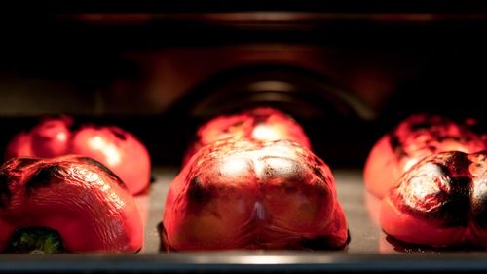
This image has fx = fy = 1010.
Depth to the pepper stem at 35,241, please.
46.6 cm
